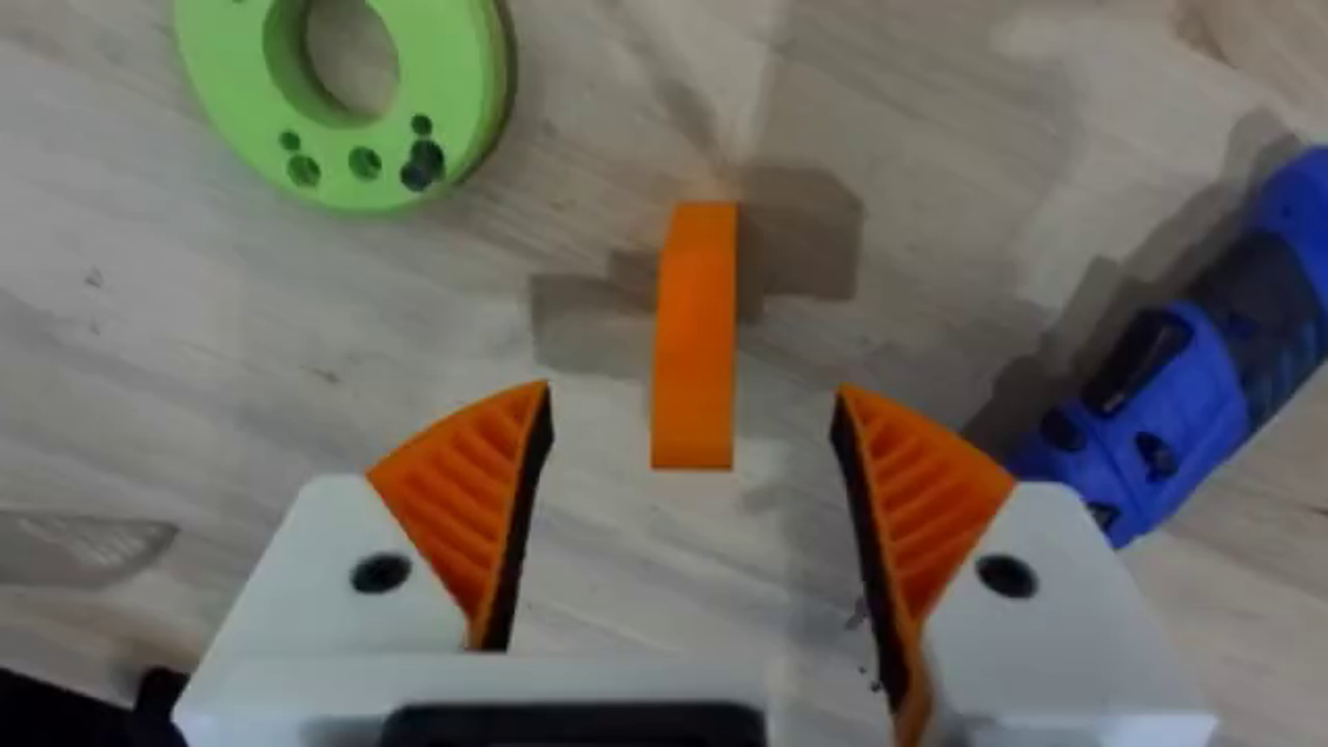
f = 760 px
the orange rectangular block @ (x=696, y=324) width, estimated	0.02 metres.
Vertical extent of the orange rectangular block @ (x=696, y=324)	0.09 metres.
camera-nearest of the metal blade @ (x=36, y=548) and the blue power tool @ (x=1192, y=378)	The blue power tool.
